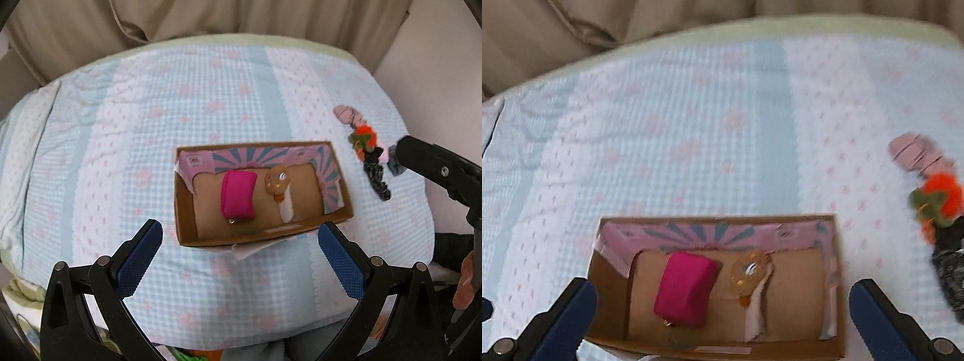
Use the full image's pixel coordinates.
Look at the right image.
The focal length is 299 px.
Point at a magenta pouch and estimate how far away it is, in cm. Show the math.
Pixel: (686, 293)
Edges: (659, 283), (709, 297)
Span in the image = sqrt((709 - 659)^2 + (297 - 283)^2) = 52 px
Actual span: about 6.8 cm
Depth = focal length * actual span / span in the image = 299 * 6.8 / 52 = 39.1 cm
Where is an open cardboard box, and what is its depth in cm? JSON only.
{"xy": [608, 302], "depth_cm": 38.0}
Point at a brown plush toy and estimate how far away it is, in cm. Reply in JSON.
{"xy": [750, 273], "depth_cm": 37.2}
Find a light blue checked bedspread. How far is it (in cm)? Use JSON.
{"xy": [697, 132], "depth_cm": 55.2}
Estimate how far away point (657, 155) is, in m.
0.546
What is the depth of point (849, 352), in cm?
32.0
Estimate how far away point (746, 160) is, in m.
0.498
